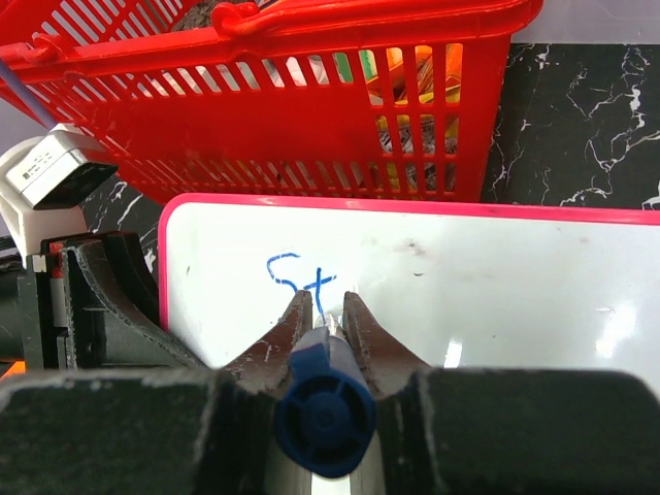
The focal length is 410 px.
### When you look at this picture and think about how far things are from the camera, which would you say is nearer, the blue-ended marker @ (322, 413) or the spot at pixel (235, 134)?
the blue-ended marker @ (322, 413)

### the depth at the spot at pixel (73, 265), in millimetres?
215 mm

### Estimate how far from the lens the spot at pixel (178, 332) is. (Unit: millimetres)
249 mm

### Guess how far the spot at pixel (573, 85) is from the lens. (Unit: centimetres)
42.7 cm

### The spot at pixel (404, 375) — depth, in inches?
3.0 in

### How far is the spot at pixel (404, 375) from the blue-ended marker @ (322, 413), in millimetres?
19 mm

